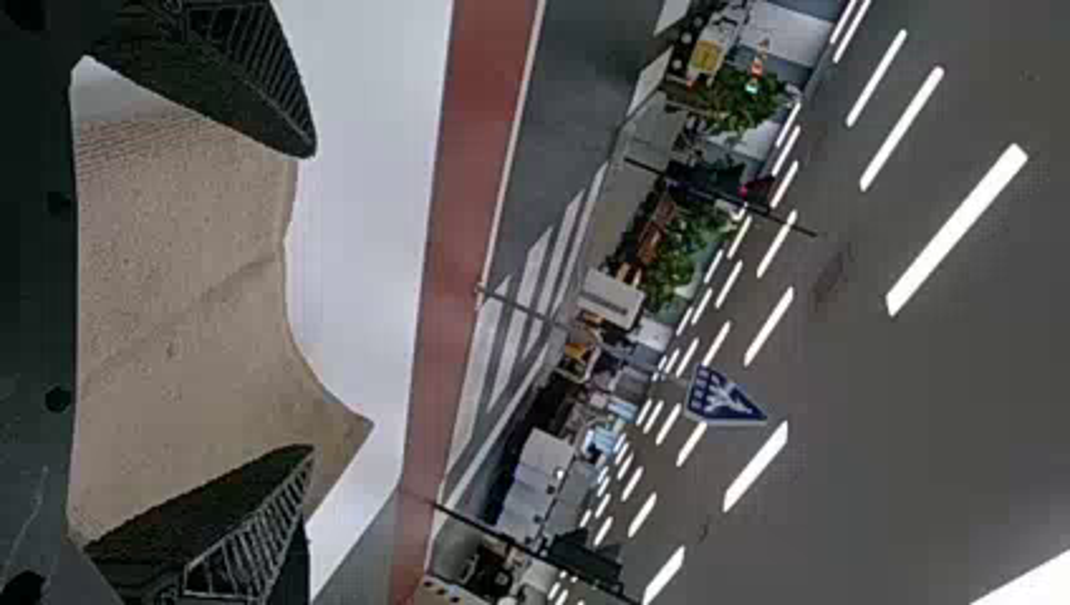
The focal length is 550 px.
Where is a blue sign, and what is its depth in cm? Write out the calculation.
Pixel: (723, 407)
Opposite edges: (689, 390), (760, 408)
Span in pixels = √((760 - 689)² + (408 - 390)²) = 73 px
Actual span ≈ 45.0 cm
Distance from the camera = focal length · actual span / span in pixels = 550 · 45.0 / 73 = 339.0 cm
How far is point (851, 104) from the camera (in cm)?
804.5
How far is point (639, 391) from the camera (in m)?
12.337
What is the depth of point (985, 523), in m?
2.366
